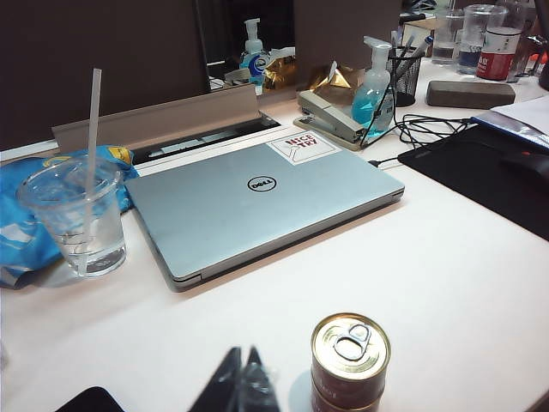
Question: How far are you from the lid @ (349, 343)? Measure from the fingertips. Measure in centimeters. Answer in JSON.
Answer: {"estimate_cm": 19.5}

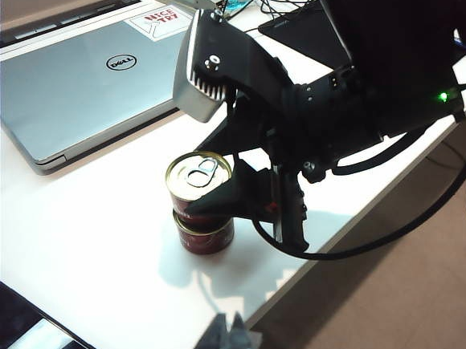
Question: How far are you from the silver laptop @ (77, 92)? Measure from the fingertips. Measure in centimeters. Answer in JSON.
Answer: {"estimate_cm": 44.6}

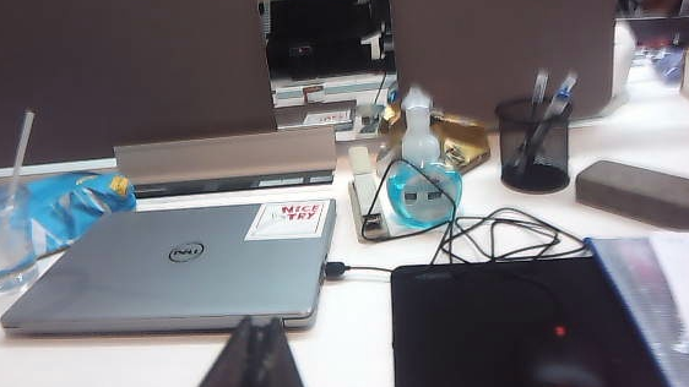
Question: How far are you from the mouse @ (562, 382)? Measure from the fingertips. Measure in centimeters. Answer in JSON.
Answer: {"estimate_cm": 36.7}

